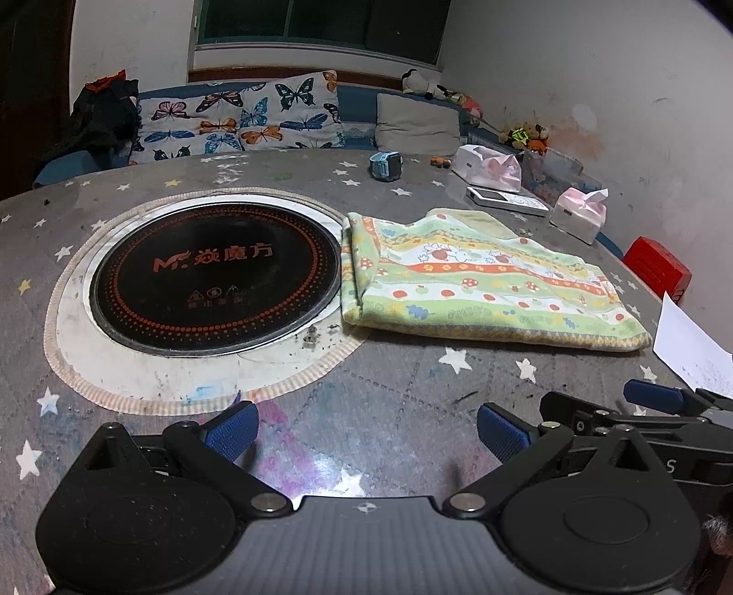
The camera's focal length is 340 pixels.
Looking at this photo, is the black cooktop seen at <216, 279> or the surface at <367, 315> farther from where the picture was taken?
Answer:
black cooktop seen at <216, 279>
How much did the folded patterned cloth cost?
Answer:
The photo can't tell me that.
Range to the surface at <263, 240> in cm?
Answer:
31.6
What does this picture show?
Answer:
A robot gripper with blue finger pads reaches over a gray, star-patterned tabletop holding a round black cooktop and a folded patterned cloth, with butterfly-print cushions and other household items behind.
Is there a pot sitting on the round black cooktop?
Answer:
No, nothing is on it.
